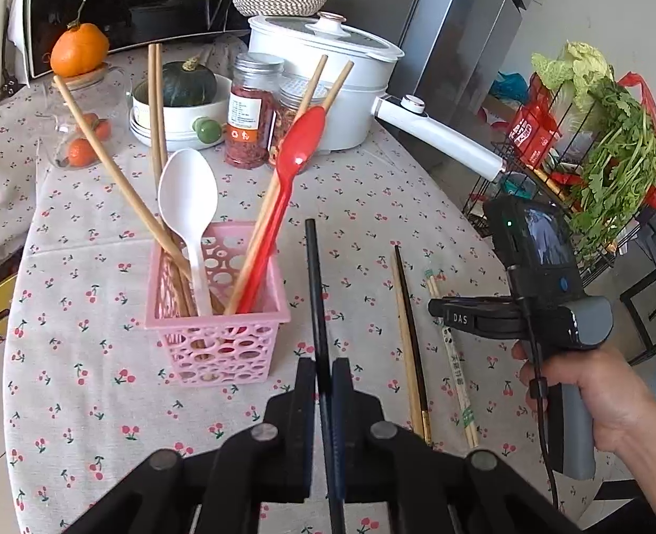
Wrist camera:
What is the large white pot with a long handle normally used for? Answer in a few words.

Cooking food

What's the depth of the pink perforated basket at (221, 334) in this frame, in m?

0.171 m

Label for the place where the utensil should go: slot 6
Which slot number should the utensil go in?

The utensil should go in slot 6.

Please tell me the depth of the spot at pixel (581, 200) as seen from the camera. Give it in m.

0.321 m

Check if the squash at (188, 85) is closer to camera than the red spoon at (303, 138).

no

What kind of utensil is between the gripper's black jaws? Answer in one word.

Chopstick

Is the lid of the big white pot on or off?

The lid is on the pot.

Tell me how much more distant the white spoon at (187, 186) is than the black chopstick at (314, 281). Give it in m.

0.025 m

